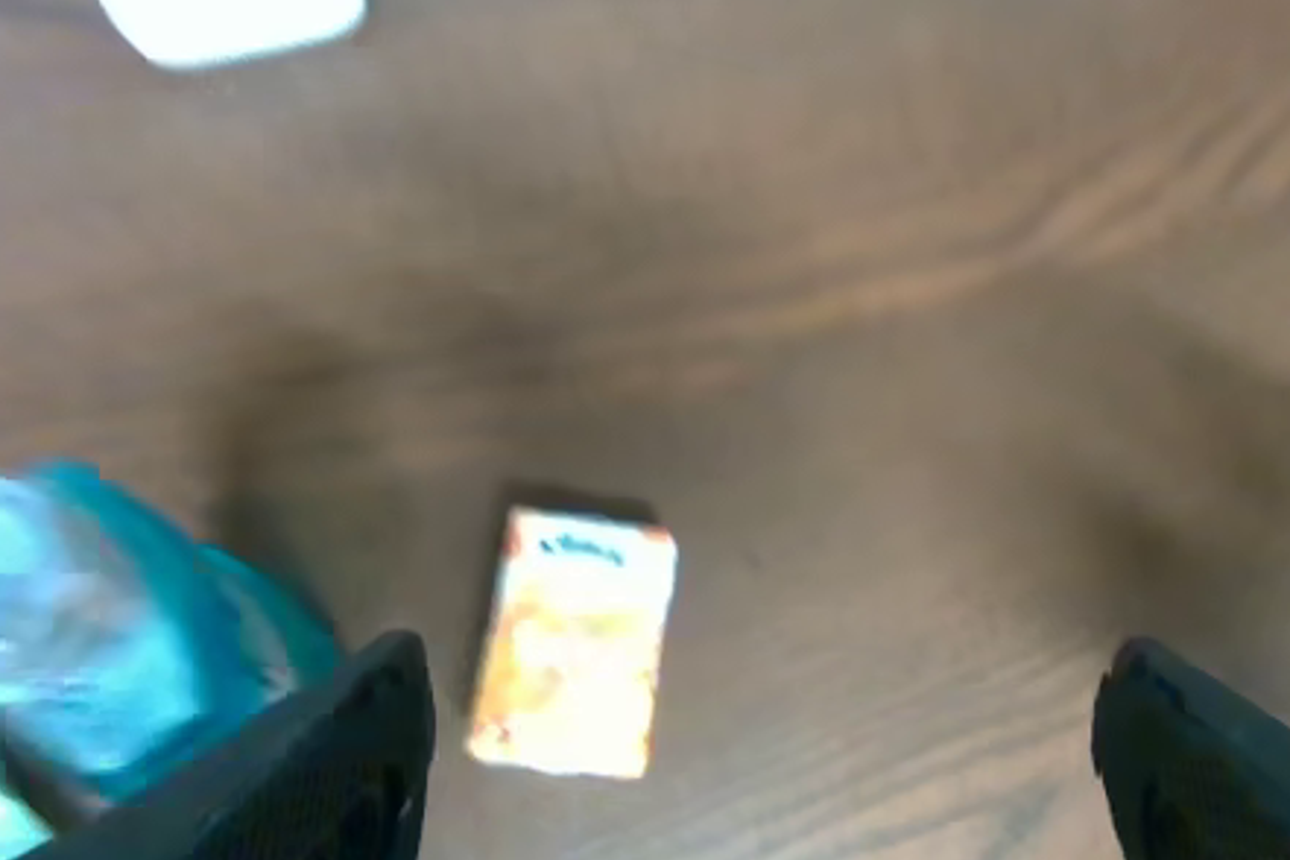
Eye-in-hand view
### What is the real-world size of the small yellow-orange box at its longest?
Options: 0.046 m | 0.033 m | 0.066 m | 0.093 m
0.093 m

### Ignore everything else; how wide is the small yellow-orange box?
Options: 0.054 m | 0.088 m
0.054 m

